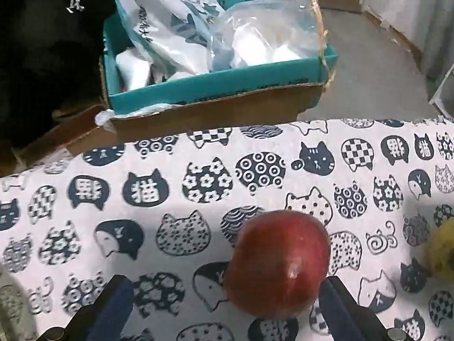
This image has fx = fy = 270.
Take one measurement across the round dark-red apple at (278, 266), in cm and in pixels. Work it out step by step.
Actual size: about 6.8 cm
Endpoints: (261, 317), (297, 212)
Size in the image = sqrt((297 - 261)^2 + (317 - 212)^2) = 111 px
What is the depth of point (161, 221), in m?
0.211
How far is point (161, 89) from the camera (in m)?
0.318
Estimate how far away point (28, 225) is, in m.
0.195
